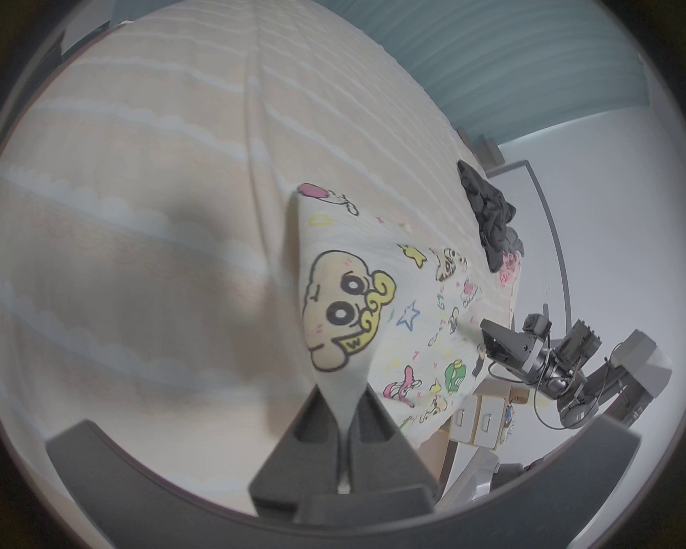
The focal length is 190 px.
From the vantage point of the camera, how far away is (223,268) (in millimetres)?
100

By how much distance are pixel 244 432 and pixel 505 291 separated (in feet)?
4.017

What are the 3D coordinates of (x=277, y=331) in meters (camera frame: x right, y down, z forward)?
(-0.042, 0.037, 0.114)

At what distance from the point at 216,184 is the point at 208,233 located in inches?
1.41

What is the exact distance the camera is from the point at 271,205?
4.89 inches

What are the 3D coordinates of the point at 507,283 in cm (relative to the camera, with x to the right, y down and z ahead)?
(94.1, 4.9, 83.7)

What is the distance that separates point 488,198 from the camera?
55.1 centimetres

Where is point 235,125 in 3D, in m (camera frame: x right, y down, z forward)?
(-0.086, -0.120, 0.111)

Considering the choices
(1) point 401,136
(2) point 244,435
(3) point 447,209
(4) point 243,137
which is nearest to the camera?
(2) point 244,435

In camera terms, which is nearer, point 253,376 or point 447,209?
point 253,376

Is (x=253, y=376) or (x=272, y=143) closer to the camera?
(x=253, y=376)

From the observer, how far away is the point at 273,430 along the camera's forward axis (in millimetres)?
96

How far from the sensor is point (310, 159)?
0.154 meters

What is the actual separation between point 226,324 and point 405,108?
599mm

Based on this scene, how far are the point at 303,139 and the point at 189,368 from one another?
203mm

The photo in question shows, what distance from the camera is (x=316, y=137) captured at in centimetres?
16.4

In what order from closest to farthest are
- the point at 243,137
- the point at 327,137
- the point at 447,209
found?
the point at 243,137
the point at 327,137
the point at 447,209

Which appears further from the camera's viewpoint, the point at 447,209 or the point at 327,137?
the point at 447,209

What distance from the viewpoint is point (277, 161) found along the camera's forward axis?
133 millimetres

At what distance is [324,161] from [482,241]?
67.4 centimetres

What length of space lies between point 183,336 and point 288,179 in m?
0.132

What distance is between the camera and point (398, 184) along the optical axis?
0.246 m

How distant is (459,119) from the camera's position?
44.25 inches
